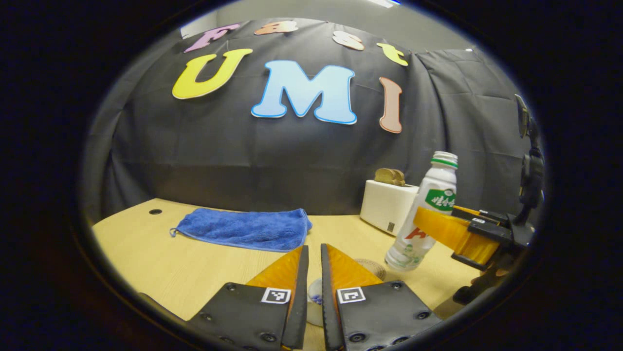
What distance is the surface at 346,227 from the camera at?
A. 13.7 inches B. 9.6 inches C. 19.5 inches D. 27.8 inches
Answer: C
What distance is the surface at 192,110 from the camera at?
A. 4.2 inches B. 16.8 inches C. 8.3 inches
Answer: B
What distance is the surface at 352,159 from the camera at?
A. 23.0 inches B. 15.0 inches
Answer: A
What distance is the surface at 247,145 from the camera at?
A. 4.4 inches B. 9.4 inches C. 2.1 inches D. 19.9 inches
Answer: D
What distance is the surface at 213,257 from the camera at?
A. 30.5 inches B. 9.5 inches C. 17.1 inches D. 54.6 inches
Answer: B
